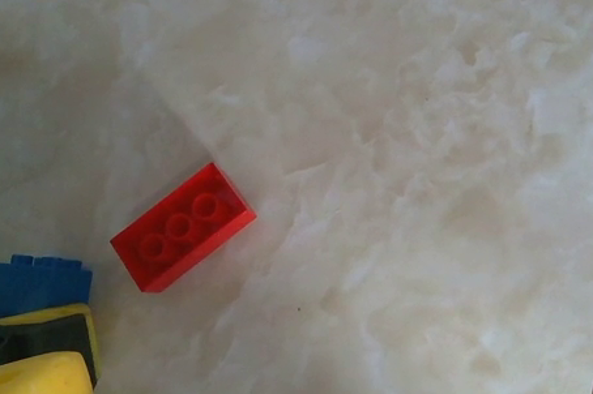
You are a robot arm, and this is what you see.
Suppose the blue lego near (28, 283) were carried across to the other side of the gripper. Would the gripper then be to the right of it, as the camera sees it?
no
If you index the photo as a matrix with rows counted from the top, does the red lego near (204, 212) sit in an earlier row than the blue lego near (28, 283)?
yes
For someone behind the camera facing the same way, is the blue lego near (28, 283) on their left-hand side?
yes
